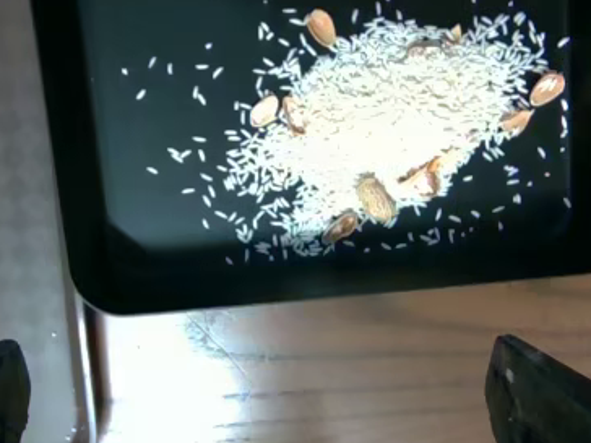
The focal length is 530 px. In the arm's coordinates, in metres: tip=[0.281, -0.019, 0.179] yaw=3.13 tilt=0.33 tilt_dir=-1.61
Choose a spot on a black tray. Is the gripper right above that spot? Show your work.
Black tray: pixel (124, 10)
Going straight down, the gripper lands at: (245, 223)
Error right in the image ~ -0.062 m
Error up in the image ~ 0.110 m
Image right, in the arm's axes = (cos(yaw), sin(yaw)) = (cos(3.13), sin(3.13)) = (-1.000, 0.012)
Image up, in the arm's axes = (-sin(yaw), cos(yaw)) = (-0.012, -1.000)
Move = error right * image right + error up * image up = -0.062 * (-1.000, 0.012) + 0.110 * (-0.012, -1.000) = (0.061, -0.111) m
Target = tip + move = (0.281, -0.019) + (0.061, -0.111) = (0.342, -0.130) m
Length of the move = sqrt(0.061**2 + (-0.111)**2) = 0.127 m
Lined up (within 0.02 m)? 0.127 >= 0.02, so no
